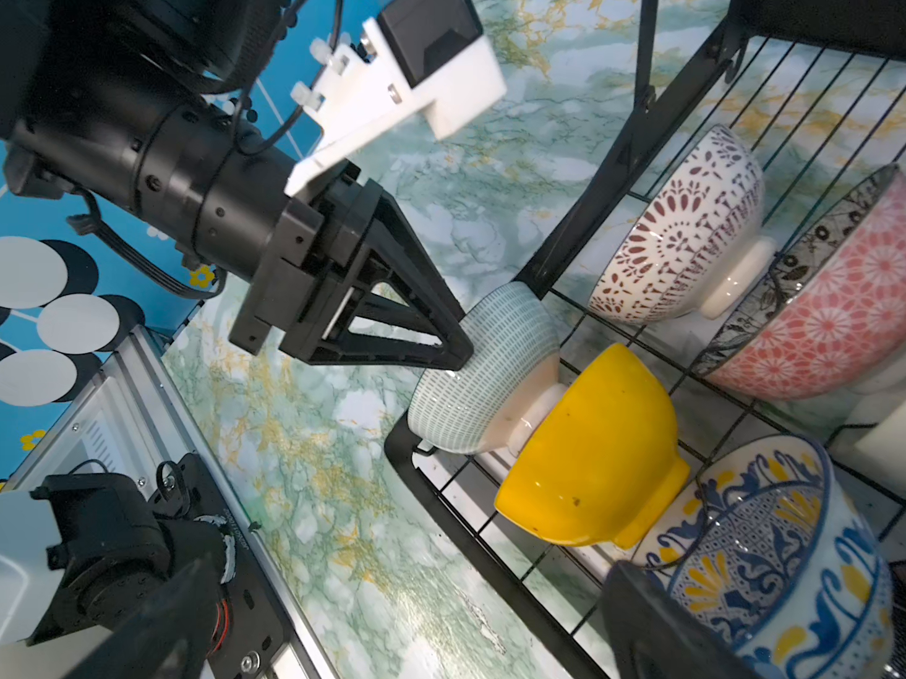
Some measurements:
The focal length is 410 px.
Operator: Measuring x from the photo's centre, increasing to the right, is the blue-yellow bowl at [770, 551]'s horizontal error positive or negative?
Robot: positive
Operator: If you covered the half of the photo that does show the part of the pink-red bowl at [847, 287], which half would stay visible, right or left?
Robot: left
